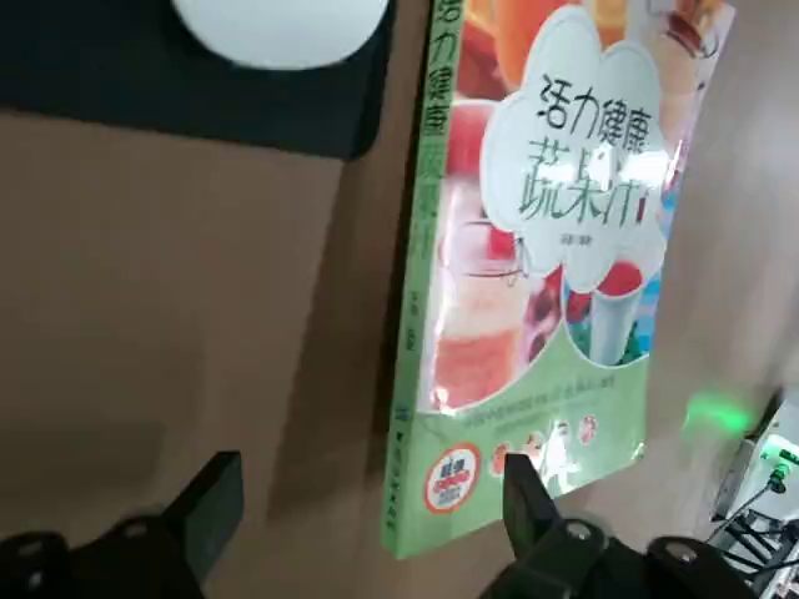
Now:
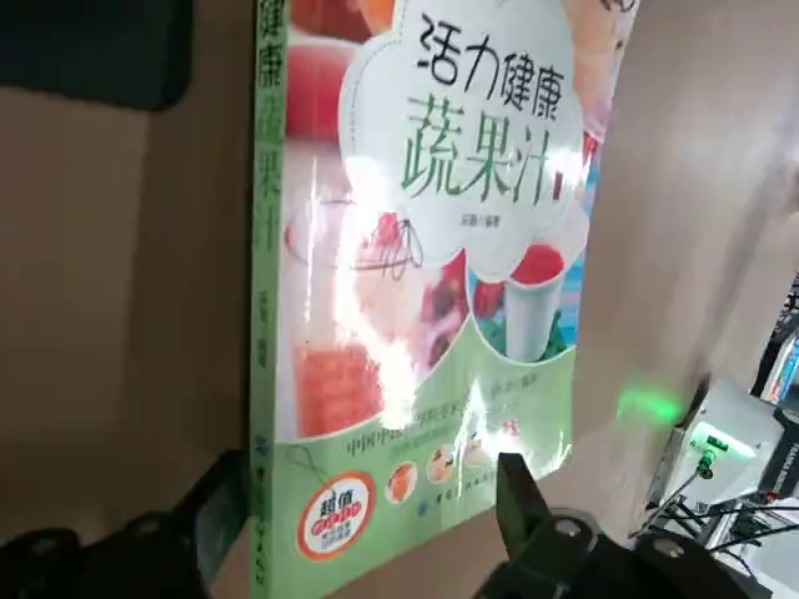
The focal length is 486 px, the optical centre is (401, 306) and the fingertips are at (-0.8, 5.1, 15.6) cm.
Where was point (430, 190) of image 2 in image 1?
[539, 214]
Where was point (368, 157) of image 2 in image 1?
[497, 188]
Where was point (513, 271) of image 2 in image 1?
[599, 283]
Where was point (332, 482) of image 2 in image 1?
[451, 450]
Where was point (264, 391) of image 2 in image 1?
[408, 369]
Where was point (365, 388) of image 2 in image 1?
[480, 374]
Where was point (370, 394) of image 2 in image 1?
[483, 379]
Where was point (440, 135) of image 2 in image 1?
[550, 169]
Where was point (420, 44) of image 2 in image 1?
[540, 98]
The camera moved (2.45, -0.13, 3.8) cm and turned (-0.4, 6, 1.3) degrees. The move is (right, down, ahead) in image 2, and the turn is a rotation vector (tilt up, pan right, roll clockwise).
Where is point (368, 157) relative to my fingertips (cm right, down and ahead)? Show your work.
Same point in image 1: (497, 188)
Lens distortion: small
Without the rotation = (497, 188) rotated by (0.4, -6, -1.3) degrees = (442, 185)
Shift in x = 442 - 368 = 74 px
Pixels from centre = 442 - 401 = 41 px
Depth = (focal length × move right - pixels from centre × move ahead) / shift = (486 × 2.45 - 41 × 3.8) / 74 = (1190.7 - 155.8) / 74 = 1034.9 / 74 = 14.0 cm
Right of the camera = (x - centre x) × depth / focal length = (368 - 401) × 14.0 / 486 = -1.0 cm
Down from the camera = (y - centre y) × depth / focal length = (157 - 306) × 14.0 / 486 = -4.3 cm
Offset = (right, down, depth) - fingertips = (-1.0, -4.3, 14.0) - (-0.8, 5.1, 15.6) = (-0.2, -9.4, -1.6) cm
Would the fingertips close on that exact spot? no
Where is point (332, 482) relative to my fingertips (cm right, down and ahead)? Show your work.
Same point in image 1: (451, 450)
Lens distortion: small
Without the rotation = (451, 450) rotated by (0.4, -6, -1.3) degrees = (403, 445)
Shift in x = 403 - 332 = 71 px
Pixels from centre = 403 - 401 = 2 px
Depth = (focal length × move right - pixels from centre × move ahead) / shift = (486 × 2.45 - 2 × 3.8) / 71 = (1190.7 - 7.6) / 71 = 1183.1 / 71 = 16.7 cm
Right of the camera = (x - centre x) × depth / focal length = (332 - 401) × 16.7 / 486 = -2.4 cm
Down from the camera = (y - centre y) × depth / focal length = (482 - 306) × 16.7 / 486 = 6.0 cm
Offset = (right, down, depth) - fingertips = (-2.4, 6.0, 16.7) - (-0.8, 5.1, 15.6) = (-1.6, 0.9, 1.1) cm
Would the fingertips close on that exact spot? maybe
